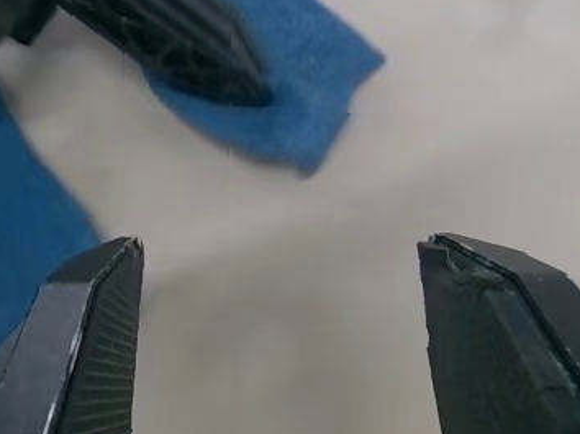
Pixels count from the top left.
- I need to know which is nearer the camera, pixel [253, 182] or pixel [453, 426].
- Pixel [453, 426].
- I need to know which is nearer the camera, the held sock at [280, 76] or pixel [516, 267].
- Pixel [516, 267].
- I need to know which is nearer the camera, pixel [51, 311] or pixel [284, 79].
- Pixel [51, 311].
- please estimate depth for pixel [210, 85]
[centimeters]
- Estimated at 20.2 cm.
- Pixel [231, 33]: less than 30 cm from camera? True or false?
- True
